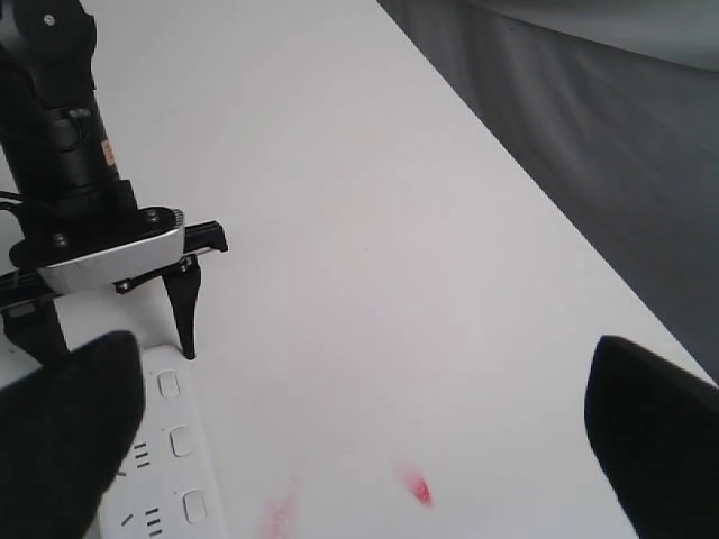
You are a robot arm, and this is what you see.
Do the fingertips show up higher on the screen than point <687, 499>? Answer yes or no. yes
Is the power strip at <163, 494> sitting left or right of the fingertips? left
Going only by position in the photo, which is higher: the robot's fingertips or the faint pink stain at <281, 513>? the robot's fingertips
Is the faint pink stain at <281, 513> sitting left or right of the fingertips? left
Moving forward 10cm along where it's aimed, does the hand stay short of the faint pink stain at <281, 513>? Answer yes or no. yes
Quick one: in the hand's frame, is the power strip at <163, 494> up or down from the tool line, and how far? down: 19.9cm
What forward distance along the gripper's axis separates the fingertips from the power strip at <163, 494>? 18.0cm
